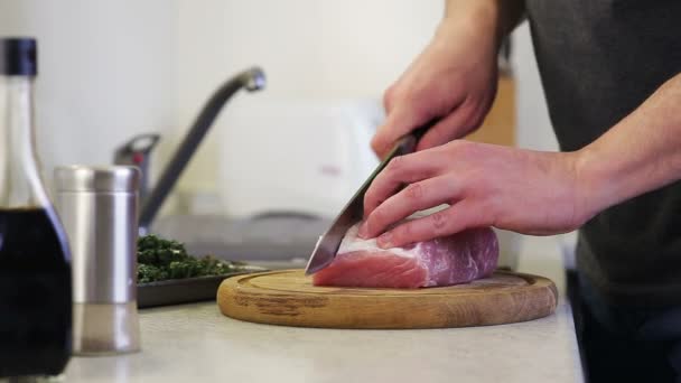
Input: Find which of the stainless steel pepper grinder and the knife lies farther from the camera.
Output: The knife.
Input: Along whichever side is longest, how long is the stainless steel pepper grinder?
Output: 0.13 metres.
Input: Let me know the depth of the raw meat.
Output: 1.33 metres.
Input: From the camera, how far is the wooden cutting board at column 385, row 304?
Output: 1.24 metres.
